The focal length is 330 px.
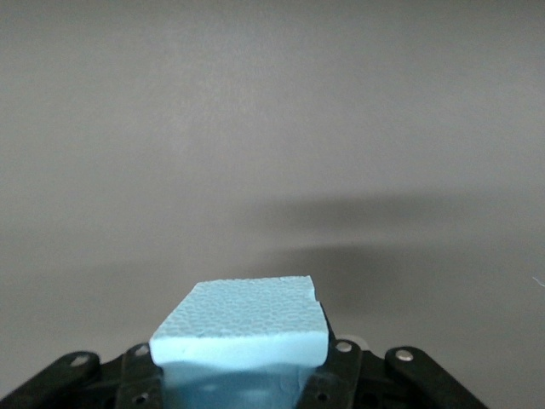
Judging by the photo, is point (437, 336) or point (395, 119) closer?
point (395, 119)

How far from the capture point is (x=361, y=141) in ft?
1.010

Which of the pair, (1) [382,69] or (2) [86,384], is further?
(1) [382,69]

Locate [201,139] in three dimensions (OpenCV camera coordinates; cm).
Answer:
(-7.0, -6.5, 31.1)

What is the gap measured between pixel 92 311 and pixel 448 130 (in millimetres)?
397

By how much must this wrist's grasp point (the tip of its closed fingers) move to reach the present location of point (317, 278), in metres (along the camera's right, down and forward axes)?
(0.052, 0.008, 0.166)

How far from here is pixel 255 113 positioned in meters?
0.306

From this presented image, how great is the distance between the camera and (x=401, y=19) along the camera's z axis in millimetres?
290

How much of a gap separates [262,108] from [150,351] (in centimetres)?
24.1

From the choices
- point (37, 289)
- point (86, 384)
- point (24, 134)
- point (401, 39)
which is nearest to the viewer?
point (86, 384)

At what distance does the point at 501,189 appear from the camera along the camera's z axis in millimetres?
312

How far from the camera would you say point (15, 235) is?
33.1 cm

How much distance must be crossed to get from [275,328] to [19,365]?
0.394 m

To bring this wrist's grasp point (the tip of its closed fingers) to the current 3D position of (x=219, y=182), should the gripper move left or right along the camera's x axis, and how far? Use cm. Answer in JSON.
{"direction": "left", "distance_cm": 4.3}

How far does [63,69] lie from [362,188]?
0.988 ft

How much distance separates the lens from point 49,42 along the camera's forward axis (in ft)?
0.985

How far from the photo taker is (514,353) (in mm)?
338

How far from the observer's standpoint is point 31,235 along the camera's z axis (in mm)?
331

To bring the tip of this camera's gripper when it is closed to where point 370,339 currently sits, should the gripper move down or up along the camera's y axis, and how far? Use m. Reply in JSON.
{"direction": "down", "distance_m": 0.074}

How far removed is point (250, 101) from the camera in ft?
1.000

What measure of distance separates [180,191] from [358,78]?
0.197 metres

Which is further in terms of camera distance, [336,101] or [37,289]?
[37,289]

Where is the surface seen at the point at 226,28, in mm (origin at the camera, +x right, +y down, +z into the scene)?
(-44, -161, 295)

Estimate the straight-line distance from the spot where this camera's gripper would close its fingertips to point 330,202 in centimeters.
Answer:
18.0

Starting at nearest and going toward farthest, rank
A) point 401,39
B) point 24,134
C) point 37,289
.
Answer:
point 401,39, point 24,134, point 37,289

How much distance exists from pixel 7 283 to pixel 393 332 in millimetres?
403

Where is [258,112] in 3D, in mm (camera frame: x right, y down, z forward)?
(-16, -88, 306)
